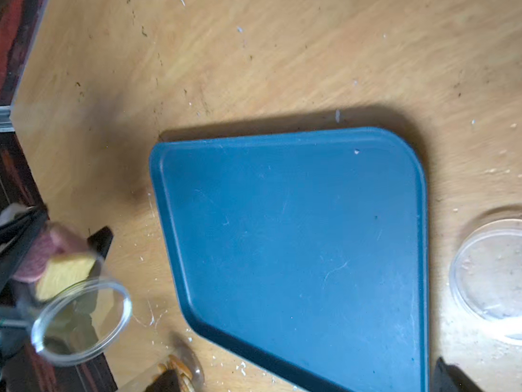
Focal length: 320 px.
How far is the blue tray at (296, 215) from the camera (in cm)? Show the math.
True size ≈ 22.0 cm
Edge pixels: (284, 134), (302, 387)
Size in pixels = √((302 - 284)² + (387 - 134)²) = 254 px
Depth = focal length × true size / size in pixels = 320 × 22.0 / 254 = 27.7 cm
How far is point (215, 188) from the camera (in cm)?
31.6
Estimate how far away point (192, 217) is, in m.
0.352
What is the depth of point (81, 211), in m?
0.560
